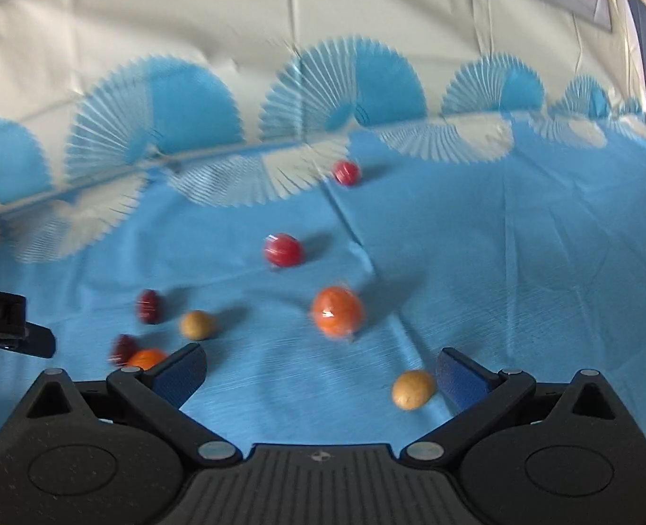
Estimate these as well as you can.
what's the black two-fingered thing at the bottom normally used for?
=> gripping and picking up objects
From where this photo was taken, how far away is the tan fruit at 413,389 in cm? Answer in JSON.
=> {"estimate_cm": 20.6}
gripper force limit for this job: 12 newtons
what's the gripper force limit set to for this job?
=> the gripper force limit is 12 newtons.
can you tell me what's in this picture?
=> a black robot gripper is over a patterned cloth with small red, orange, tan and dark red fruit-like items scattered on it.
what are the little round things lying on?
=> they're on a blue cloth with a border of white and blue fan-like shapes.
in the picture how much farther away pixel 447,14 is than pixel 438,241
[cm] Answer in JSON.
=> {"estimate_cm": 11.8}
